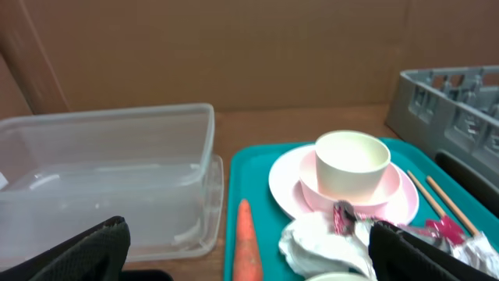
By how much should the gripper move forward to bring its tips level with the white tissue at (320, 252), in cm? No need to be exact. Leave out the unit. 8
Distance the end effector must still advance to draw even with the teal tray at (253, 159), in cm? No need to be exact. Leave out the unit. 30
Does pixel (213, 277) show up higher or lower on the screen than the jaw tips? lower
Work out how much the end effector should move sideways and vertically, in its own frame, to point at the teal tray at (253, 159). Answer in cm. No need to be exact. right: 1, down: 14
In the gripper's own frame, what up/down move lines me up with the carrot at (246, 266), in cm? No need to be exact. down: 13
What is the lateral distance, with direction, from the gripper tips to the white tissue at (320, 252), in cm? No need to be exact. right: 6
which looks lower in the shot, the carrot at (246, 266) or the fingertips the carrot at (246, 266)
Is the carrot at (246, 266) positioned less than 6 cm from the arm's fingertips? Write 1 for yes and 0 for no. 0
